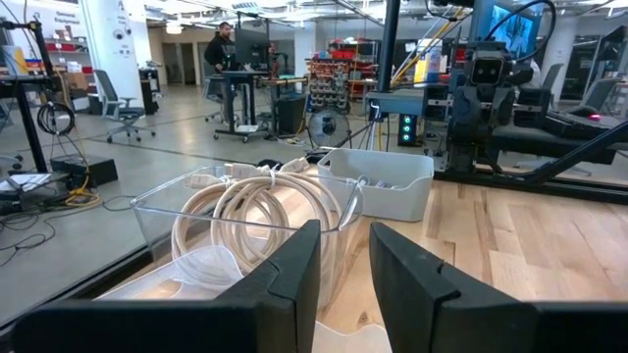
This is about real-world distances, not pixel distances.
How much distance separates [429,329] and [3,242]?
263.8cm

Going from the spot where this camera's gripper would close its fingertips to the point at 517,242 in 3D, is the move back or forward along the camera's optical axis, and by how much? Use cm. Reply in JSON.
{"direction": "forward", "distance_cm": 25.1}

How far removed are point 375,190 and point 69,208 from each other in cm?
253.5

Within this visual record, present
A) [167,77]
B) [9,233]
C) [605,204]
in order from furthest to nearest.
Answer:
[167,77] → [9,233] → [605,204]

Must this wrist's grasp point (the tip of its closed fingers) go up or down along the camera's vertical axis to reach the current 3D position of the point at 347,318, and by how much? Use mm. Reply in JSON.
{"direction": "down", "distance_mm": 107}

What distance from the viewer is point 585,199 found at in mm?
447

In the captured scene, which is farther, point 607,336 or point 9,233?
point 9,233

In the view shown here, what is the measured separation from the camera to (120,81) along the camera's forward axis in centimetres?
374.6

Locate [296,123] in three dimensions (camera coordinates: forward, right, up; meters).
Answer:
(3.590, -0.225, 0.639)

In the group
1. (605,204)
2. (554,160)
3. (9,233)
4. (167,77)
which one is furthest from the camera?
(167,77)

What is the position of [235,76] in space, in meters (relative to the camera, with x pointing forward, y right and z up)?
(3.344, -0.863, 1.084)

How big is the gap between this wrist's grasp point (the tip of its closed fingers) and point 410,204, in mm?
348

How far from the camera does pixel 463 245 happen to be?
36.2 cm

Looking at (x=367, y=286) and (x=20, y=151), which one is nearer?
(x=367, y=286)

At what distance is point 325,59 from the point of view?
3520mm

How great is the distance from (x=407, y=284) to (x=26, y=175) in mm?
3119

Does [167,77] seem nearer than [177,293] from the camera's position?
No

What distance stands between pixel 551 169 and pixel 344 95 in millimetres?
3158

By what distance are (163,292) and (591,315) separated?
36.0 cm

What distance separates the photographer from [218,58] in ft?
11.504

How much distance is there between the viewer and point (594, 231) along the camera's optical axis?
368 millimetres

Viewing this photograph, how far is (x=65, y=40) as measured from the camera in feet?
12.183

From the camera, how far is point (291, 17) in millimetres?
3853

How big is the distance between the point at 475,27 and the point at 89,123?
15.216 ft

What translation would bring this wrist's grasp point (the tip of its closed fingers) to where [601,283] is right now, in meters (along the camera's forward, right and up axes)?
(0.191, 0.261, -0.080)

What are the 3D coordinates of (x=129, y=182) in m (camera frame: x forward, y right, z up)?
(2.530, -1.505, -0.025)

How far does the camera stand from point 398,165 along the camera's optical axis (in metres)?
0.487
